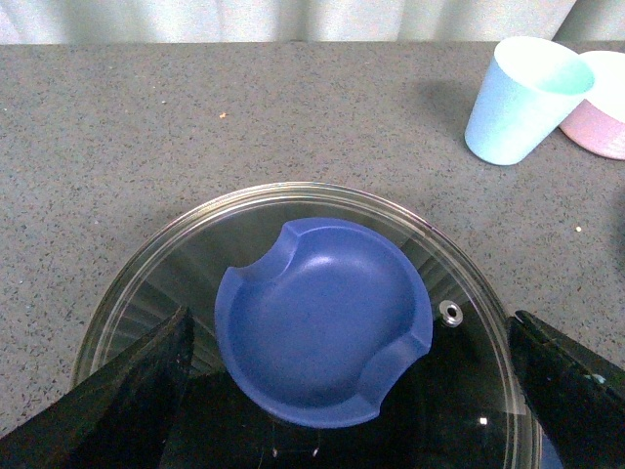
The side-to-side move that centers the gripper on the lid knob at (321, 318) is 6 mm left.
